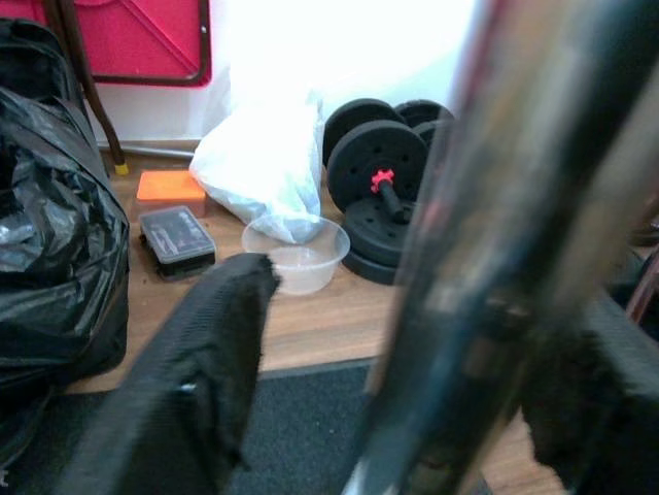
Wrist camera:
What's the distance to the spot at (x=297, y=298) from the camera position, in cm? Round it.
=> 67
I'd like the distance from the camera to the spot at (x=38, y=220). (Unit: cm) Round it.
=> 30
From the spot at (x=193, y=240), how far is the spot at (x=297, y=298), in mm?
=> 201
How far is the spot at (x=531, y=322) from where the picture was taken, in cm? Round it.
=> 7
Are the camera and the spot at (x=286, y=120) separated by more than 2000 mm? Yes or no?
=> no
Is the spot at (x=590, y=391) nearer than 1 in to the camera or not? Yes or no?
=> no
